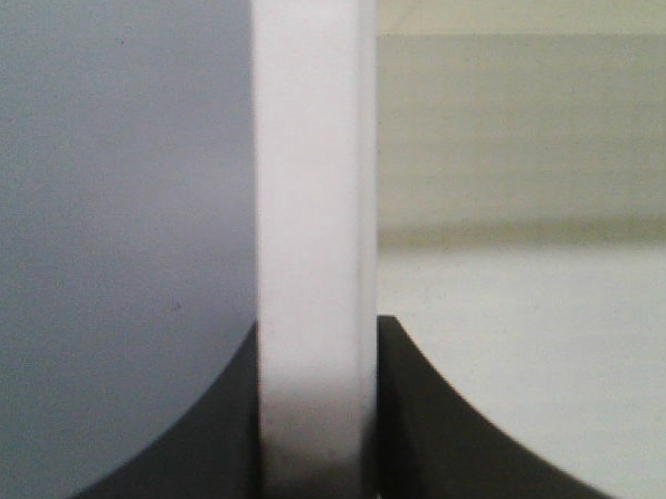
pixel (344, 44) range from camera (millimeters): 83
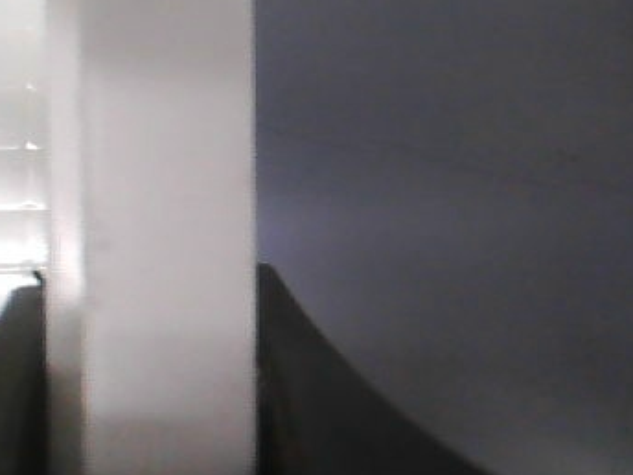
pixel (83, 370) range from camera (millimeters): 87
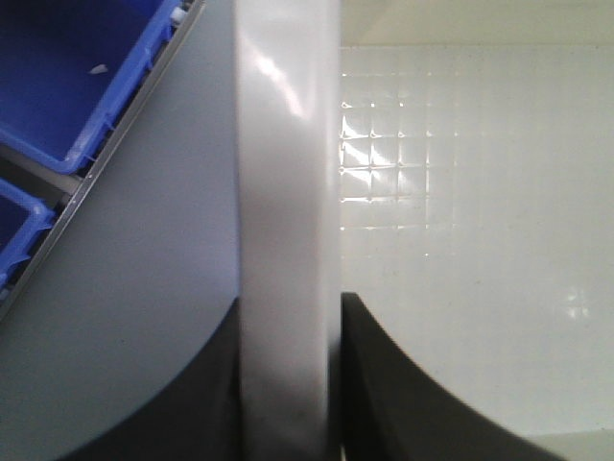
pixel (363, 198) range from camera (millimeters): 310
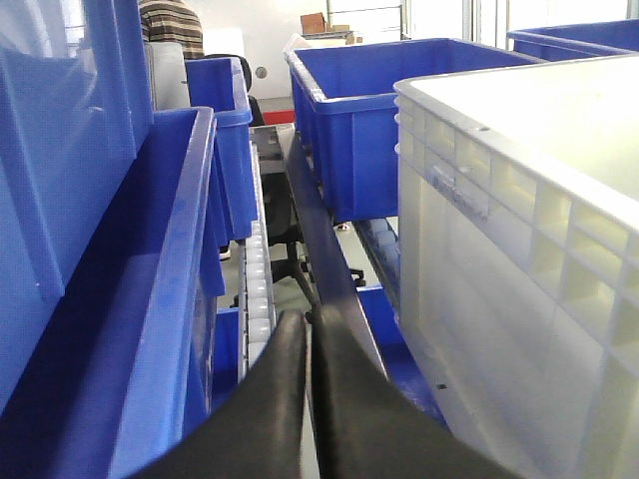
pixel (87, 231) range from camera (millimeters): 288
